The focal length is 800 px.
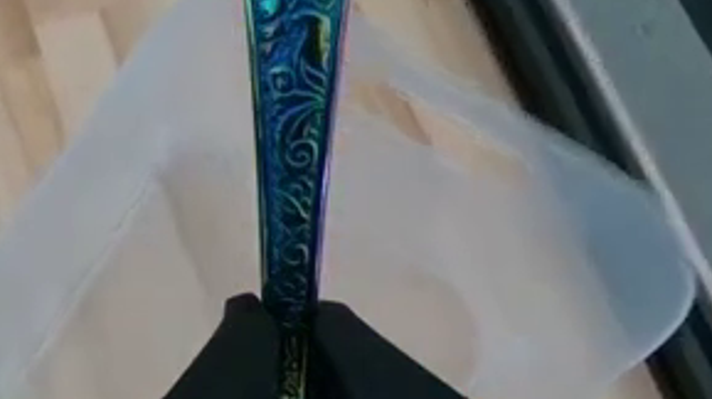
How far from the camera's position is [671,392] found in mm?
276

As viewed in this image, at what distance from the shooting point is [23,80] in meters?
0.247

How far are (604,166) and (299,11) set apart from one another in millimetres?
219

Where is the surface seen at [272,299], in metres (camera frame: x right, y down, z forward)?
(-0.011, 0.013, 0.101)

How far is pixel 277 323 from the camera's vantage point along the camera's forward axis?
99 mm

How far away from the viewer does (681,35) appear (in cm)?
143.5

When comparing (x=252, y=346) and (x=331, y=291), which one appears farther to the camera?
(x=331, y=291)

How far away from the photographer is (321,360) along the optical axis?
0.301 feet

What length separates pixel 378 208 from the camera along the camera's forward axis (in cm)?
27.1

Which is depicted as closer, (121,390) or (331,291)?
(121,390)

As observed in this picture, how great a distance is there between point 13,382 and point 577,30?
22.2 centimetres

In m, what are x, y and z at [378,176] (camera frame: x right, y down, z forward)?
(0.006, -0.008, 0.275)

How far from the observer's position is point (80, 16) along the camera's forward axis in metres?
0.260

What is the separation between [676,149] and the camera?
4.462 ft

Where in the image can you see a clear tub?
(181, 289)

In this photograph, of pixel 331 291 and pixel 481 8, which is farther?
pixel 481 8

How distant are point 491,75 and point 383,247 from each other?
0.266 ft

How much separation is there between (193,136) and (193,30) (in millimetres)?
40
